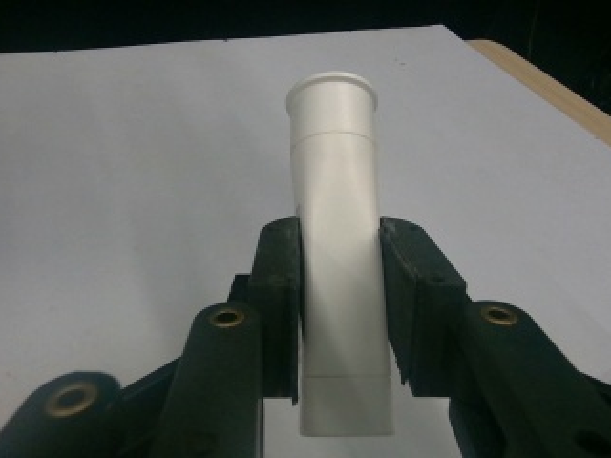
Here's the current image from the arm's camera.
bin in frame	Nope.
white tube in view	Yep.
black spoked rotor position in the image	No black spoked rotor in this image.
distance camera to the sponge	No sponge in this image.
